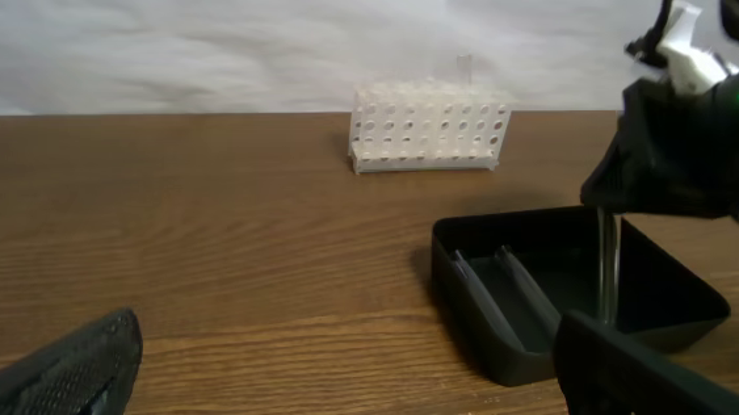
(1) Along the approach axis, how far is the black tray near [672, 307] ahead of the jaws? (Unit: cm) Return JSON.
Solution: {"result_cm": 19.3}
(2) Is the black tray near [672, 307] right of the gripper or left of it? Return JSON.
Solution: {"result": "right"}
